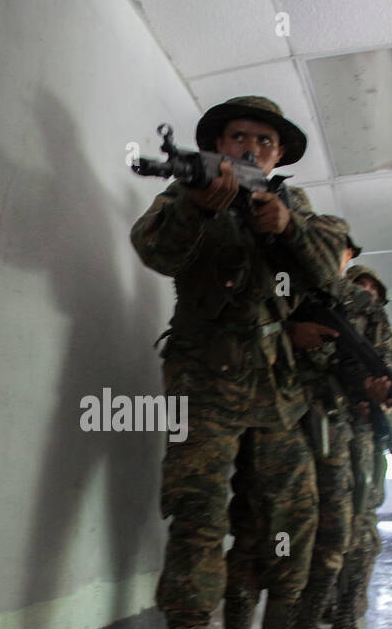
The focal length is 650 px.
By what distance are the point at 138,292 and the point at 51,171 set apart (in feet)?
2.12

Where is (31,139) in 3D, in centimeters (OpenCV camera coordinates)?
(-46, -46, 188)

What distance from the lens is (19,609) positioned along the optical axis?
1.52 metres

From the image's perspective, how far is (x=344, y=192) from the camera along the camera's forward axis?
4.63 meters

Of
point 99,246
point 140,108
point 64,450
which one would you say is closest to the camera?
point 64,450

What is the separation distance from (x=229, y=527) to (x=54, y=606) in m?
0.54

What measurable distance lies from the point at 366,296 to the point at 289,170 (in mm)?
1697

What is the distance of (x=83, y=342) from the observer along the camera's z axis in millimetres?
2014

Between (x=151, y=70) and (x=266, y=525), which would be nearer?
(x=266, y=525)

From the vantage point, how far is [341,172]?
172 inches

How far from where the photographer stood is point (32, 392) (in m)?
1.73

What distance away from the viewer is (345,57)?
3.43 m

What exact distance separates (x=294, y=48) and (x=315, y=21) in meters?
0.15

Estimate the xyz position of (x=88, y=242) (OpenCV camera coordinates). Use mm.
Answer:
(-345, -215, 2122)

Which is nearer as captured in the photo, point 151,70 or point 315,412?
point 315,412

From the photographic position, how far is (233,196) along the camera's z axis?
1.65 metres

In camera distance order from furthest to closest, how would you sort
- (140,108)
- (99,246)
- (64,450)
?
(140,108)
(99,246)
(64,450)

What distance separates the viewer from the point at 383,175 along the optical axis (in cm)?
448

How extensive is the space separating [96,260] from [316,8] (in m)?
1.60

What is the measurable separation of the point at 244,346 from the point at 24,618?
3.08 feet

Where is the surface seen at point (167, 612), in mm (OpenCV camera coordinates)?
(-64, 718, 1457)

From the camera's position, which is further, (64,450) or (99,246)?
(99,246)

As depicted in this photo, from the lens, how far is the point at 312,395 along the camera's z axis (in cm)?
216
